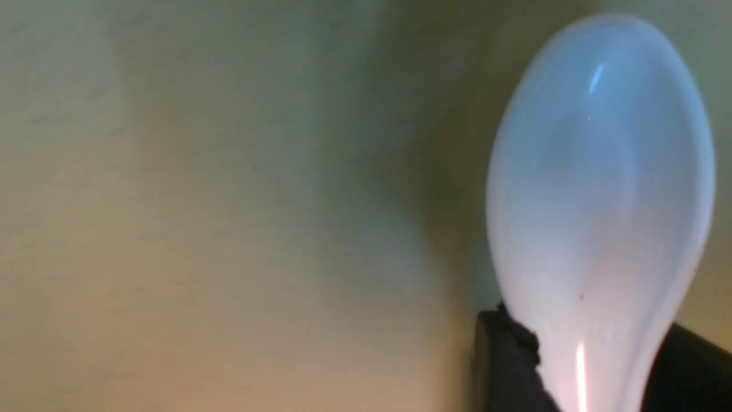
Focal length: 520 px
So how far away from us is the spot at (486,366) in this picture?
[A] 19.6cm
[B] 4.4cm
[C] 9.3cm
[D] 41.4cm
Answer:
C
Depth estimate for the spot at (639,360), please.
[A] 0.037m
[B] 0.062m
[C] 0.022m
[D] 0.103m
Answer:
D
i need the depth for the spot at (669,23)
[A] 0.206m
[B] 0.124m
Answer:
B
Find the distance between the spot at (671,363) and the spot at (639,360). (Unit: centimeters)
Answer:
1.1cm
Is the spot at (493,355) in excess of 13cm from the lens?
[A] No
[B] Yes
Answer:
A
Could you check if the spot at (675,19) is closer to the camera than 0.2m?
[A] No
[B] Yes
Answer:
B
